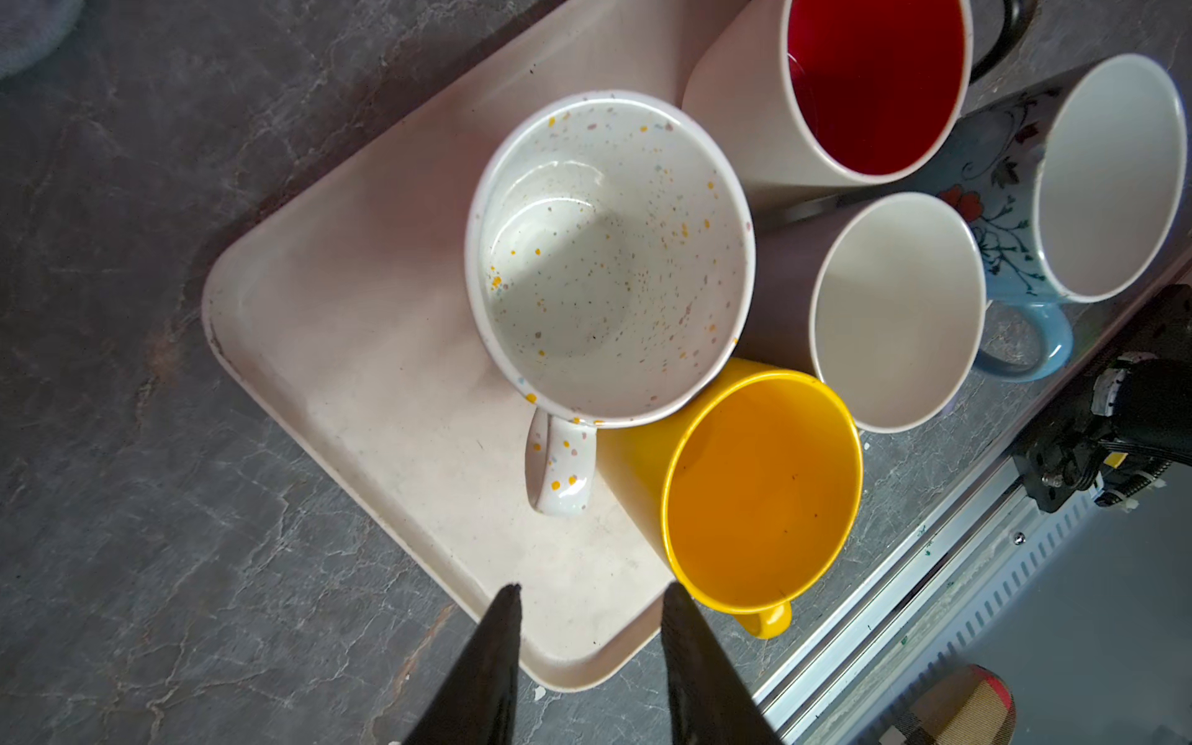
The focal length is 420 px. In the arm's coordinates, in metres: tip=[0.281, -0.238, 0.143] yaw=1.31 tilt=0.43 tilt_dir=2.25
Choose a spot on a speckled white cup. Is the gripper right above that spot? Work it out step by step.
Speckled white cup: at (610, 228)
Spot straight below the gripper: (557, 517)
Gap right in the image ≈ 0.038 m
Gap up in the image ≈ 0.098 m
Image right, in the arm's axes = (cos(yaw), sin(yaw)) = (cos(1.31), sin(1.31)) = (0.258, 0.966)
Image up, in the arm's axes = (-sin(yaw), cos(yaw)) = (-0.966, 0.258)
Move = gap right * image right + gap up * image up = 0.038 * (0.258, 0.966) + 0.098 * (-0.966, 0.258) = (-0.085, 0.062) m
New position = tip + move = (0.281, -0.238) + (-0.085, 0.062) = (0.196, -0.176) m
Distance to move = sqrt((-0.085)^2 + 0.062^2) = 0.105 m
Lined up (within 0.02 m)? 0.105 >= 0.02, so no
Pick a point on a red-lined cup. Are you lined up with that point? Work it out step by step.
Red-lined cup: at (863, 84)
Spot straight below the gripper: (557, 517)
Gap right in the image ≈ 0.150 m
Gap up in the image ≈ 0.158 m
Image right, in the arm's axes = (cos(yaw), sin(yaw)) = (cos(1.31), sin(1.31)) = (0.258, 0.966)
Image up, in the arm's axes = (-sin(yaw), cos(yaw)) = (-0.966, 0.258)
Move = gap right * image right + gap up * image up = 0.150 * (0.258, 0.966) + 0.158 * (-0.966, 0.258) = (-0.114, 0.186) m
New position = tip + move = (0.281, -0.238) + (-0.114, 0.186) = (0.167, -0.052) m
Distance to move = sqrt((-0.114)^2 + 0.186^2) = 0.218 m
Lined up (within 0.02 m)? 0.218 >= 0.02, so no
